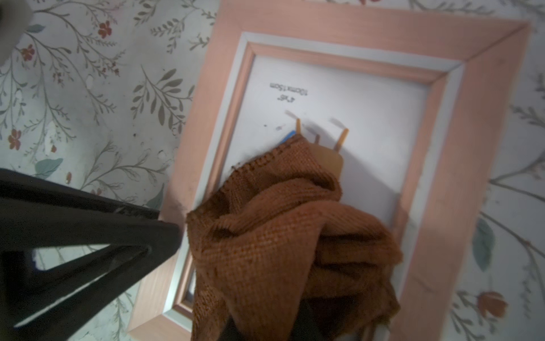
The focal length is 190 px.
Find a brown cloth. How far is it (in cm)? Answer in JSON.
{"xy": [282, 265], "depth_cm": 6.8}
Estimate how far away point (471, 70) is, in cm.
9.0
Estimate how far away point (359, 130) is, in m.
0.107
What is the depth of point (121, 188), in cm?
14.4
